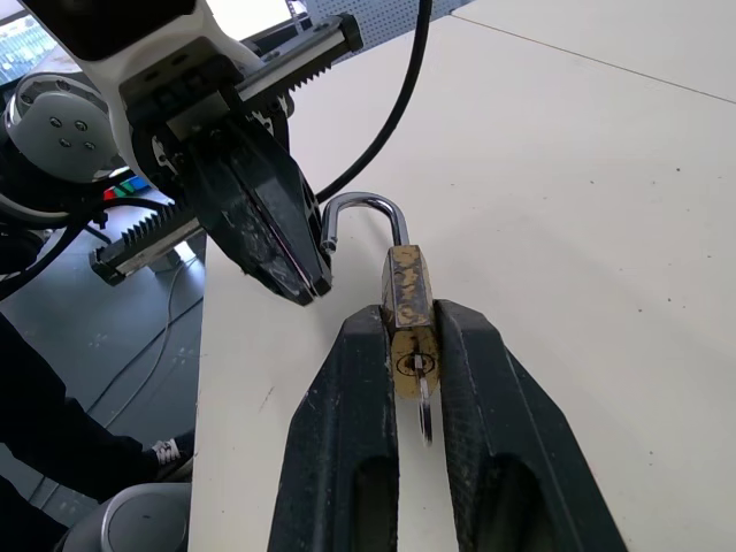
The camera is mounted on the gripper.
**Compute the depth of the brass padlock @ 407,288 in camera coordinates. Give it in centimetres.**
Depth: 9.7 cm.

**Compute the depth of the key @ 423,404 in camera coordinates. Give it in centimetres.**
Depth: 9.5 cm.

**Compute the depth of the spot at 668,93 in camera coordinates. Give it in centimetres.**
Depth: 31.6 cm.

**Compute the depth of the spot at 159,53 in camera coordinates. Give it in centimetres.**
Depth: 13.2 cm.

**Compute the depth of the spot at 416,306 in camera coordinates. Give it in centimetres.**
Depth: 9.2 cm.

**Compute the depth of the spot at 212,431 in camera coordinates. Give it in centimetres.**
Depth: 24.2 cm.

